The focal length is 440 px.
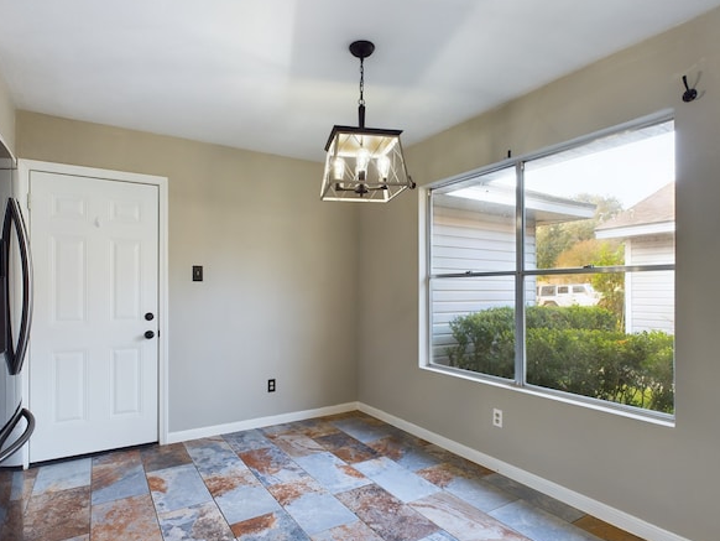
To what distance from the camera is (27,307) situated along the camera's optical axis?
66.5 inches

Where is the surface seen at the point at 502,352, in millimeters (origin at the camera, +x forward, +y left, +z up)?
(3011, -975, -560)

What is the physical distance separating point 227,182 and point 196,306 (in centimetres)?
106

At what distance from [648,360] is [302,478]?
6.89ft

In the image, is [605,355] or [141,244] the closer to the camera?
[605,355]

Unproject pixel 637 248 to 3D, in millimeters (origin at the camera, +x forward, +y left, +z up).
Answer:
(2287, -1423, 113)

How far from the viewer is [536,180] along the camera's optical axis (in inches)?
111

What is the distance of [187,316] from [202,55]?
1.99m

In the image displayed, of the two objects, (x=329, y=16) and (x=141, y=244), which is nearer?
(x=329, y=16)

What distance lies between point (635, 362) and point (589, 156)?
1156mm

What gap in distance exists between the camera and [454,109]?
3.02 meters

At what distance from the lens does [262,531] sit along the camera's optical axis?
2.16 m

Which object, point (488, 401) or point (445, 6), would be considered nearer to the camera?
point (445, 6)

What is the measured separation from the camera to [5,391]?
1.61m

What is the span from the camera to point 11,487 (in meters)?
1.65

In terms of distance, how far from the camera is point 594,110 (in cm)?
243

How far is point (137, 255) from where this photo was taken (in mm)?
3305

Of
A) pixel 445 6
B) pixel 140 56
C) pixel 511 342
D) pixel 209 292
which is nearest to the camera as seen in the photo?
pixel 445 6

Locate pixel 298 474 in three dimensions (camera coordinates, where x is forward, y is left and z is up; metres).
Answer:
(2.83, 0.40, -1.34)

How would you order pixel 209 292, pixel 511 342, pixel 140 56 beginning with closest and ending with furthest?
1. pixel 140 56
2. pixel 511 342
3. pixel 209 292

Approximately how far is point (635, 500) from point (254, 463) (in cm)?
226

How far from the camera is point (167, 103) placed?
2.87m

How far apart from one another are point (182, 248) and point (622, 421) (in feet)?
10.4
